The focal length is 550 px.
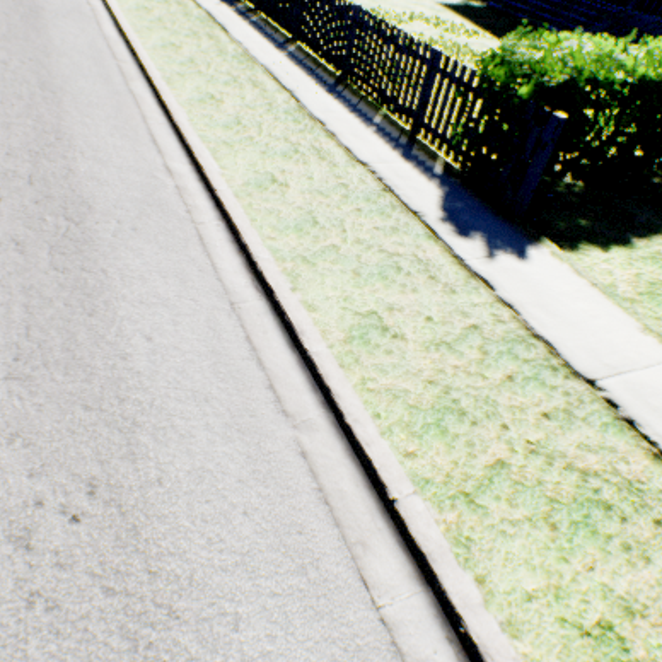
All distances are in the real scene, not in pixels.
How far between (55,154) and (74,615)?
5237mm

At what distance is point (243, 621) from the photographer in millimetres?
2906

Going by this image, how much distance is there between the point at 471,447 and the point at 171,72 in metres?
7.75

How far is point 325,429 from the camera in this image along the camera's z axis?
392 centimetres

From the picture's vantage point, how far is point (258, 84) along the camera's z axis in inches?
346

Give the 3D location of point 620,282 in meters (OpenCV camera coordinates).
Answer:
(3.17, -0.56, 6.12)

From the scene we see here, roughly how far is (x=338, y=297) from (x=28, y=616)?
3.15 meters

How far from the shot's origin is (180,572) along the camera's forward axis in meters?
3.02

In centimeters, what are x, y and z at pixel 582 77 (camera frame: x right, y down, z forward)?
(302, -306, 649)

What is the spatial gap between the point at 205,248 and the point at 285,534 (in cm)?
300

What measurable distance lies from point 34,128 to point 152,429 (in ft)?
16.4

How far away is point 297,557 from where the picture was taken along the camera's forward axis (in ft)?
10.5

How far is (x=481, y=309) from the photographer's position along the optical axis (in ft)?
16.8

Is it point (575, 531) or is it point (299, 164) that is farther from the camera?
point (299, 164)

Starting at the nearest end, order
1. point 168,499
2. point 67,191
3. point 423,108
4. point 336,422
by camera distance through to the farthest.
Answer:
point 168,499 < point 336,422 < point 67,191 < point 423,108

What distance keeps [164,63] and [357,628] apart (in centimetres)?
892

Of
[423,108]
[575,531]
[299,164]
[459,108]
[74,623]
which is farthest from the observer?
[423,108]

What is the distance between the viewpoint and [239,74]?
904cm

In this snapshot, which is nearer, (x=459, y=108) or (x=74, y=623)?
(x=74, y=623)

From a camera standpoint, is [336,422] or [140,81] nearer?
[336,422]

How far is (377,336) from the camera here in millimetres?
4571

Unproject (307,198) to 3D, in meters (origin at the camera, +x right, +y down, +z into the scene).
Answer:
(-0.27, -1.53, 6.14)

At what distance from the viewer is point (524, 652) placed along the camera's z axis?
295cm
